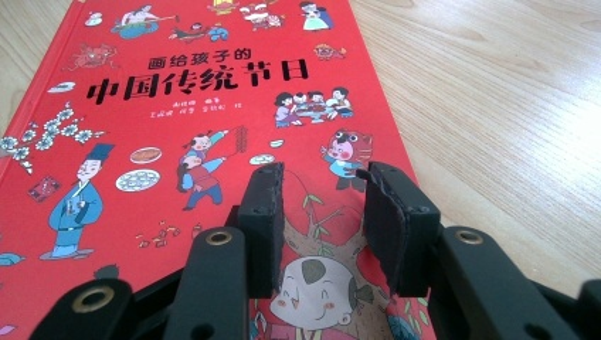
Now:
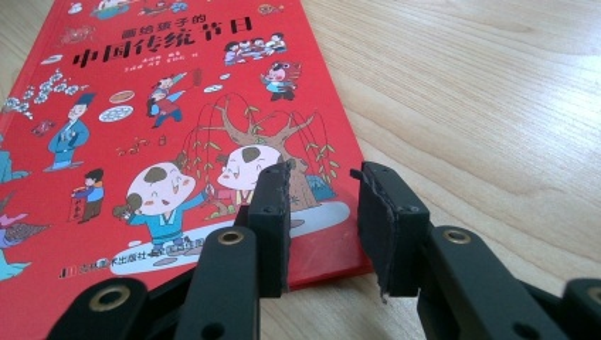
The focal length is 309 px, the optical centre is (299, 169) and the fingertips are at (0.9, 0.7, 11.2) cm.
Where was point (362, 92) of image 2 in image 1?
[442, 180]
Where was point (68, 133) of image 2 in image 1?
[76, 203]
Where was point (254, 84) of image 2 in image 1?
[314, 160]
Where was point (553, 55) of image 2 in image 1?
out of view
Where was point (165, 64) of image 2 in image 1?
[200, 114]
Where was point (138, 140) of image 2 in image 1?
[165, 227]
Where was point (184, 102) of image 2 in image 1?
[225, 176]
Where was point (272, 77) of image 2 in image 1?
[337, 152]
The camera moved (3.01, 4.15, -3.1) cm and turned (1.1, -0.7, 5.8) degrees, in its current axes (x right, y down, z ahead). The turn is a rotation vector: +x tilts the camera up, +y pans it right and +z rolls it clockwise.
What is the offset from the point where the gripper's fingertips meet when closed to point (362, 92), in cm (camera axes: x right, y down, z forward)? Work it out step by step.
In image 1: (442, 180)
Lens distortion: small
Without the rotation = (442, 180) rotated by (-1.1, 0.7, -5.8) degrees = (447, 171)
Parallax in x = 447 − 362 = 85 px
Pixels from centre = 447 − 299 = 148 px
Depth = (focal length × move right − pixels from centre × move ahead) ÷ parallax = (309 × 3.01 − 148 × (-3.1)) ÷ 85 = (930.09 − (-458.8)) ÷ 85 = 1388.89 ÷ 85 = 16.3 cm
Right of the camera = (x − centre x) × depth ÷ focal length = (362 − 299) × 16.3 ÷ 309 = 3.3 cm
Down from the camera = (y − centre y) × depth ÷ focal length = (92 − 169) × 16.3 ÷ 309 = -4.1 cm
From the fingertips = (right, down, depth) − fingertips = (3.3, -4.1, 16.3) − (0.9, 0.7, 11.2) = (2.4, -4.8, 5.1) cm
If I closed now, would that point be between the fingertips? no
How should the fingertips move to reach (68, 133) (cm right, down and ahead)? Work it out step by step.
In image 1: (76, 203)
Lens distortion: small
Without the rotation = (76, 203) rotated by (-1.1, 0.7, -5.8) degrees = (86, 231)
Parallax in y = 231 − 133 = 98 px
Pixels from centre = 231 − 169 = 62 px
Depth = (focal length × move down − pixels from centre × move ahead) ÷ parallax = (309 × 4.15 − 62 × (-3.1)) ÷ 98 = (1282.35 − (-192.2)) ÷ 98 = 1474.55 ÷ 98 = 15.0 cm
Right of the camera = (x − centre x) × depth ÷ focal length = (68 − 299) × 15.0 ÷ 309 = -11.2 cm
Down from the camera = (y − centre y) × depth ÷ focal length = (133 − 169) × 15.0 ÷ 309 = -1.7 cm
From the fingertips = (right, down, depth) − fingertips = (-11.2, -1.7, 15.0) − (0.9, 0.7, 11.2) = (-12.1, -2.4, 3.8) cm
If I closed now, would that point be between the fingertips? no
